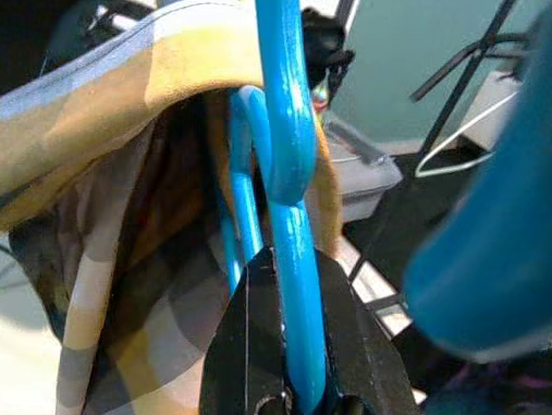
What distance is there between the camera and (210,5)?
0.369 ft

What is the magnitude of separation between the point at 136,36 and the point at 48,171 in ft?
0.157

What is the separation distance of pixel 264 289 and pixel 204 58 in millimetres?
57

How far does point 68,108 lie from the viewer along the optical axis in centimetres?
12.2

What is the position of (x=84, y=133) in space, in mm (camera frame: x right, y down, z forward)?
(-52, -20, 116)

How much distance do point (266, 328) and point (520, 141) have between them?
0.173 ft

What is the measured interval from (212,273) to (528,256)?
0.106 m

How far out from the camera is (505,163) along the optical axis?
0.079m

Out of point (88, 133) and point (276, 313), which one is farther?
point (88, 133)

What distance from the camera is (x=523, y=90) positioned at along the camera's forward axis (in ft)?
0.253

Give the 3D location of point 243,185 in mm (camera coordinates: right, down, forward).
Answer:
(-9, -6, 124)

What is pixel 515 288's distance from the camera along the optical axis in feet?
0.246

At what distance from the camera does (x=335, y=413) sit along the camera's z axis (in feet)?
0.216

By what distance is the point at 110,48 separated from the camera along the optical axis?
0.123 m

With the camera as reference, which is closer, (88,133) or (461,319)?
(461,319)

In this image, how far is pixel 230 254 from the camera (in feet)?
0.457
